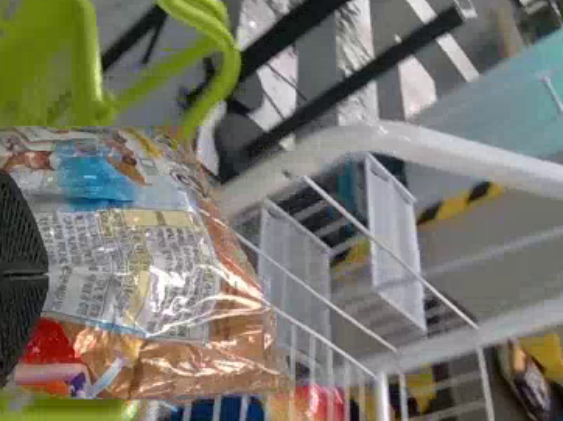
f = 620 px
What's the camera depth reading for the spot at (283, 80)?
279 centimetres
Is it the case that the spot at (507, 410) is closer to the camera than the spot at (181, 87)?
Yes
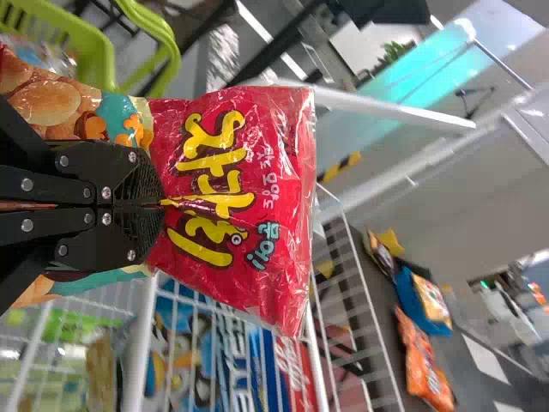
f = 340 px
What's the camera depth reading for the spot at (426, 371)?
107 centimetres
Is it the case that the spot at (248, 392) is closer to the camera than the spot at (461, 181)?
Yes
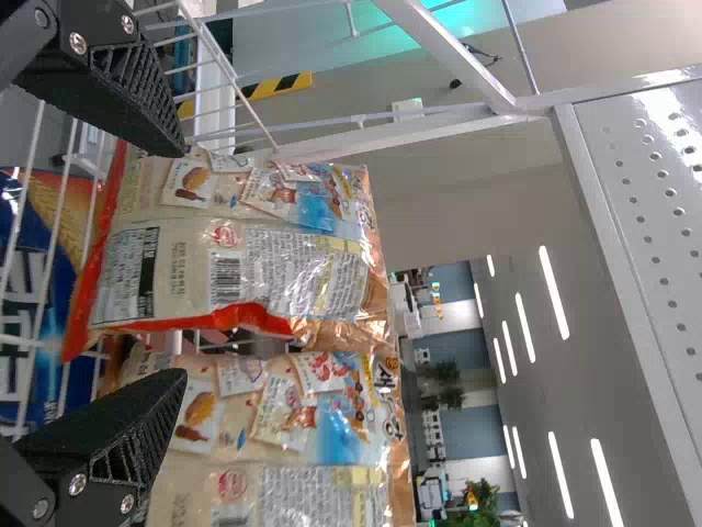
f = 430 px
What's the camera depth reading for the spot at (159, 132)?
15 centimetres
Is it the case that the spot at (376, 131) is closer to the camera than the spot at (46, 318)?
No
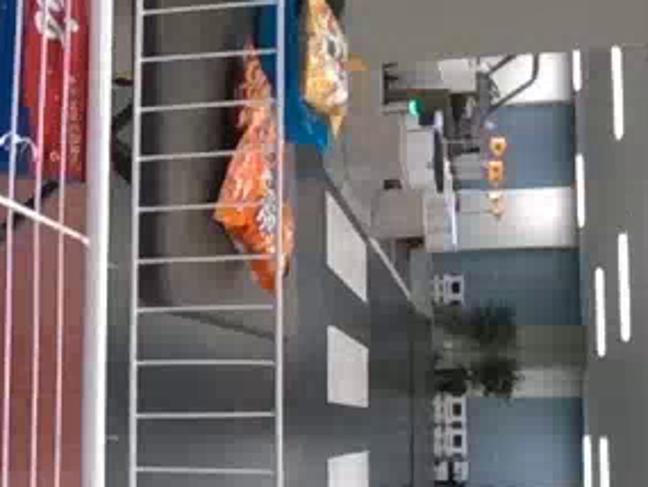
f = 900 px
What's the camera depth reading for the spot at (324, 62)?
154 centimetres
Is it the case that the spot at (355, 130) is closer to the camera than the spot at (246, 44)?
No
